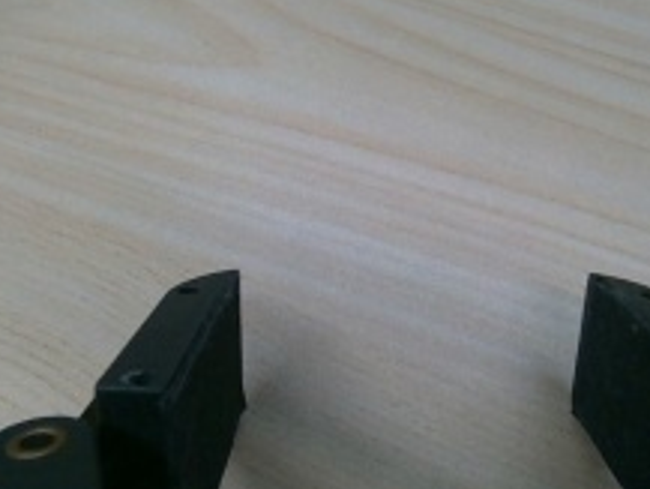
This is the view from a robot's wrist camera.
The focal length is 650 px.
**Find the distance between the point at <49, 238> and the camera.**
around 5.1 inches

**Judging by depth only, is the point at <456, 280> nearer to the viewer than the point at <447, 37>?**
yes

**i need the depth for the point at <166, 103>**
around 5.7 inches

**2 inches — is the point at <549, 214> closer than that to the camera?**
no

